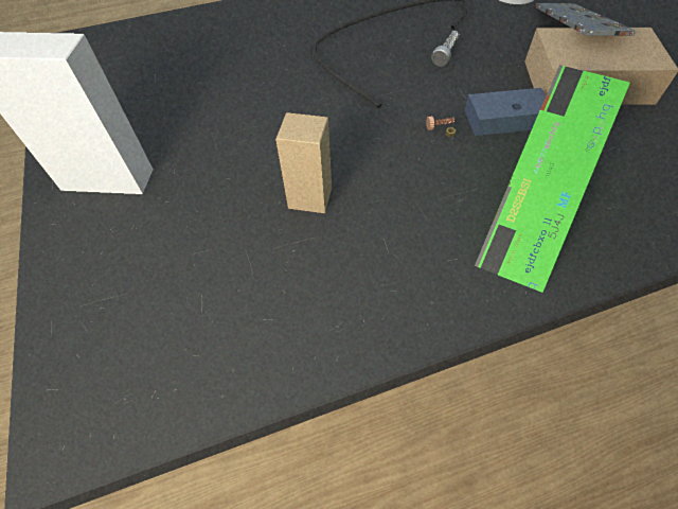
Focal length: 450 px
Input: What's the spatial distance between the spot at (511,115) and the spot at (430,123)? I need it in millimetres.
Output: 84 mm
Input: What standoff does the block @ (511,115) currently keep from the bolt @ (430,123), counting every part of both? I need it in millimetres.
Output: 20 mm
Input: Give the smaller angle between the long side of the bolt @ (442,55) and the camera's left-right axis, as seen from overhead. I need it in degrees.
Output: 63°
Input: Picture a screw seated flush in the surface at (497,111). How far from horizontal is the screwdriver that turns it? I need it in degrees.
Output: 89°
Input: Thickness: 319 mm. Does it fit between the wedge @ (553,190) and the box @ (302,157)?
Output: no
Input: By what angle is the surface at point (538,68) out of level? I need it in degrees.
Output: 90°
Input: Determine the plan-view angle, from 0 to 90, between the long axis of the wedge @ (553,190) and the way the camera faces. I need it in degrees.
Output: 30°
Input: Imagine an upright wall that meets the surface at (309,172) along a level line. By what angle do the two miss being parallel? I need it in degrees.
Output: 0°
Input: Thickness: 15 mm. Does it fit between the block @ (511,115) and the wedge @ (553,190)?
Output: yes
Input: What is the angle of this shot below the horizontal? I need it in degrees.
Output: 56°
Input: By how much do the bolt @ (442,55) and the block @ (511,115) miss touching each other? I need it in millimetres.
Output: 81 mm
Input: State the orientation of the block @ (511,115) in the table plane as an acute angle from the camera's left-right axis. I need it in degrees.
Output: 7°
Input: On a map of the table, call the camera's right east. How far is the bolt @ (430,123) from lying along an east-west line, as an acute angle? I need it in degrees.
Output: 10°
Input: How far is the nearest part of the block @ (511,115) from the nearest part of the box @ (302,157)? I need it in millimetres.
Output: 173 mm
